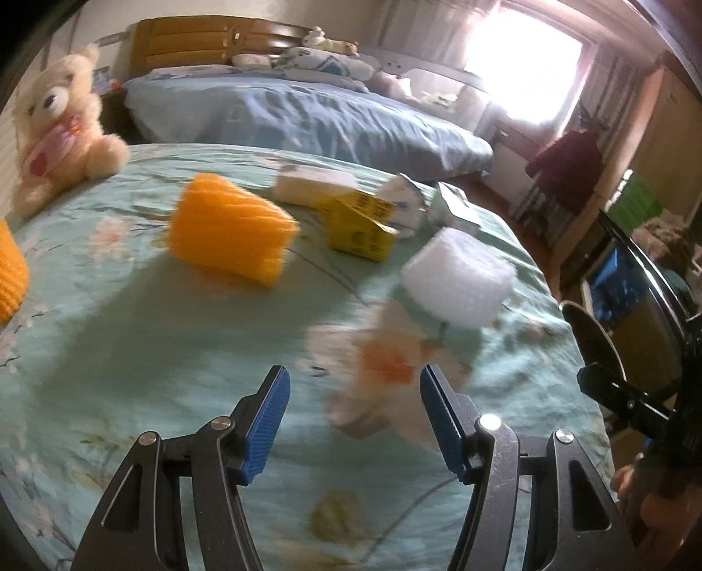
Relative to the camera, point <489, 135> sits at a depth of 192.7cm.
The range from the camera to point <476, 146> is 131.7cm.
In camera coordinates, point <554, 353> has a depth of 26.6cm.
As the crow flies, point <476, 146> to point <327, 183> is 150.9cm.
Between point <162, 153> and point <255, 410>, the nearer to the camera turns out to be point <255, 410>.
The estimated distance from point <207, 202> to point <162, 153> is 32.1cm.
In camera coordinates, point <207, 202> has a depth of 16.0cm.
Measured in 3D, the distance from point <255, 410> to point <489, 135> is 273.3cm.
